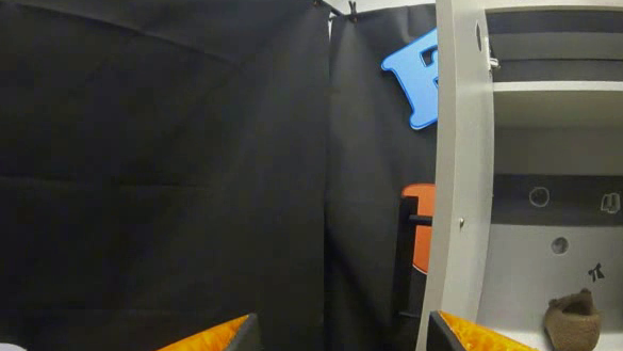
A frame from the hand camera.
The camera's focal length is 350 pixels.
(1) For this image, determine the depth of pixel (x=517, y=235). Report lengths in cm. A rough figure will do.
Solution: 57 centimetres
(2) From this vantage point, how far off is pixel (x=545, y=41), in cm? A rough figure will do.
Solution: 47 centimetres
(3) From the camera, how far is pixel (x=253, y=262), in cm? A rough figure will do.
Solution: 79 centimetres
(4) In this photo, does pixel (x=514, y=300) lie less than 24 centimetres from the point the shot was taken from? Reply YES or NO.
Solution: NO
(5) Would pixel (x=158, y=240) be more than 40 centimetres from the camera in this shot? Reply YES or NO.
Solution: YES
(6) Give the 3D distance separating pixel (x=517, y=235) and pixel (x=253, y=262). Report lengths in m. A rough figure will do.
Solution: 0.59 metres
